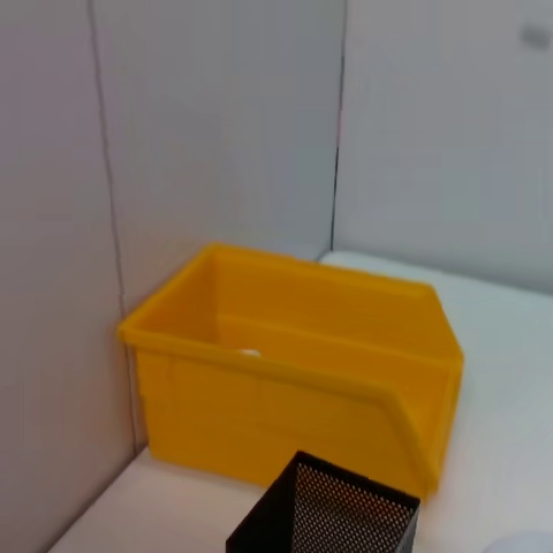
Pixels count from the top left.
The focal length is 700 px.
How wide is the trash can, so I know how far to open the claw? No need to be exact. The trash can: about 0.17 m.
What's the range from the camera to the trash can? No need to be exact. The depth is 0.44 m.
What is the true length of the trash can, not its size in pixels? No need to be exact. That's around 0.24 m.
